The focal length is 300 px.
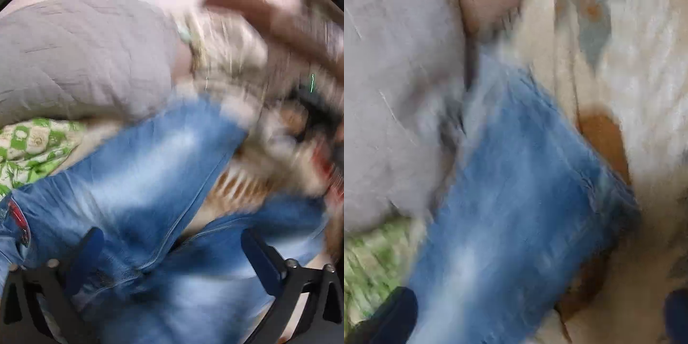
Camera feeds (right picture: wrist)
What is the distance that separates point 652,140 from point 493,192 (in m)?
0.133

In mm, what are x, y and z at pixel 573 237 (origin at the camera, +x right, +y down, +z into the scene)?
(33, 38, 169)

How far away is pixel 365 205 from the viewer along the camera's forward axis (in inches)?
12.49

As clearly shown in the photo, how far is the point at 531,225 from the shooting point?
0.658ft

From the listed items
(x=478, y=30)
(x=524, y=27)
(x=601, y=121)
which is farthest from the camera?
(x=478, y=30)

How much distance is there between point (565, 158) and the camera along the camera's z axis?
18.0 cm

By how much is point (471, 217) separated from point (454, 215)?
0.030 meters

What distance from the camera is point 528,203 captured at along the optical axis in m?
0.206

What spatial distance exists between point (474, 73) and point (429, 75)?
0.064 m

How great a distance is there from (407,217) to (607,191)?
1.135 feet

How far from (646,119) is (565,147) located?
0.052 meters

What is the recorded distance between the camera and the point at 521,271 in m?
0.200

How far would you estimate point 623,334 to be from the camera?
13.6cm

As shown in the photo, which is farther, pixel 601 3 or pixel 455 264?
pixel 455 264

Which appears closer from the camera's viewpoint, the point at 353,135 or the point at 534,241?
the point at 534,241

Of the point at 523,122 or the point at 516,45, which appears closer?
the point at 523,122

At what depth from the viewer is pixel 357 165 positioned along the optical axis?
286mm

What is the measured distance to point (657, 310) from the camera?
127 mm

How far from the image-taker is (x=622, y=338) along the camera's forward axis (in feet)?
0.445

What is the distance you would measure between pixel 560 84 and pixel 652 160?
10.3 centimetres

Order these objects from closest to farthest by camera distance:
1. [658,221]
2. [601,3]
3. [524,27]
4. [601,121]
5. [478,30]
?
1. [658,221]
2. [601,121]
3. [601,3]
4. [524,27]
5. [478,30]

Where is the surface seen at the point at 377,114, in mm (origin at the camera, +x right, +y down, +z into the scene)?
(-133, -57, 261)

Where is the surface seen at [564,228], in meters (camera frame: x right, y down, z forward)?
(0.029, 0.034, 0.175)
